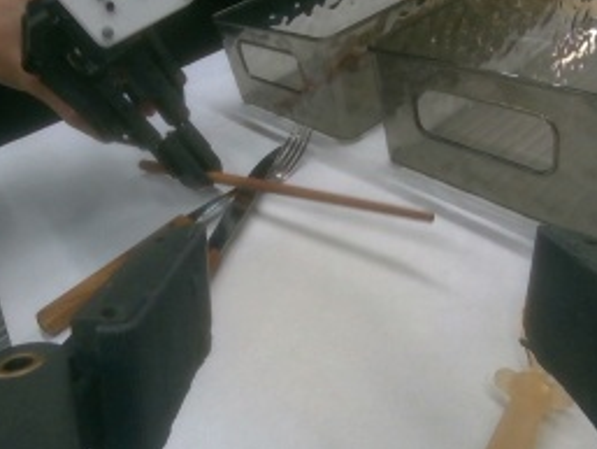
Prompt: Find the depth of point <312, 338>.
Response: 230 millimeters

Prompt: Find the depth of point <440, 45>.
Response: 317 millimeters

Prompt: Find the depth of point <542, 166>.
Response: 229 millimeters

